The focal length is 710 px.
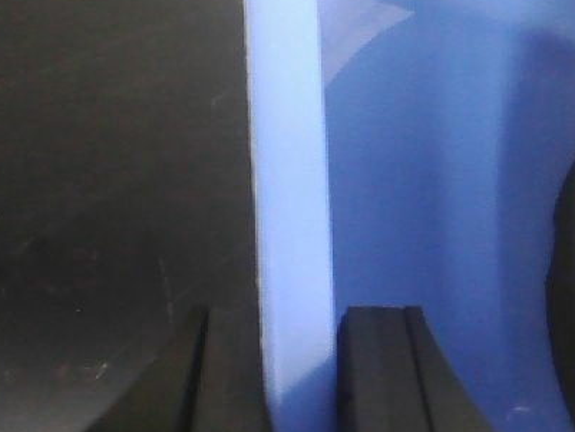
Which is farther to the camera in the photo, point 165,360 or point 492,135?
point 492,135

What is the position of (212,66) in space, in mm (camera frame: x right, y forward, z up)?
(-41, 381, 81)

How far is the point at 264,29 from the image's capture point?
0.11 m

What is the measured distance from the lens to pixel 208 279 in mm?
355

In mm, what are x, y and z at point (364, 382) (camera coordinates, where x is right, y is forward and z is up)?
(10, 89, -21)

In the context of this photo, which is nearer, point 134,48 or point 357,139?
point 357,139

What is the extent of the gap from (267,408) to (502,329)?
0.454 feet

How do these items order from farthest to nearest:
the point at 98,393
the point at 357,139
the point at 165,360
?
the point at 98,393 → the point at 357,139 → the point at 165,360

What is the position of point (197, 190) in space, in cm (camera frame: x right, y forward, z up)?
(-4.5, 35.2, 1.3)

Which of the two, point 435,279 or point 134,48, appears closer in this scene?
point 435,279

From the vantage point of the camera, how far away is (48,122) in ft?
1.11

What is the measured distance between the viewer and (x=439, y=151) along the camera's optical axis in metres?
0.22

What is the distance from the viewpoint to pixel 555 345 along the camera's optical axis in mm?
192

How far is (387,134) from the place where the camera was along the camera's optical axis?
21.6 centimetres

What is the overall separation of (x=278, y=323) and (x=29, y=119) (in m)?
0.27

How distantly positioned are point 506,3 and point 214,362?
0.17m

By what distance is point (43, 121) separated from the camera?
0.34m

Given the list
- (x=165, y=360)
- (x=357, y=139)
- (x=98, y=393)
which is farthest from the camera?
(x=98, y=393)

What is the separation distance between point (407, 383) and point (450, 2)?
0.17 m

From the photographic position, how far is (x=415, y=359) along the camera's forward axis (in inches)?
3.75

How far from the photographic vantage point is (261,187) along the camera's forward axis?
0.353 feet

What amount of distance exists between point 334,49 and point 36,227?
0.601 ft

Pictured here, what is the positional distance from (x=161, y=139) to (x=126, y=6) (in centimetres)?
6.8
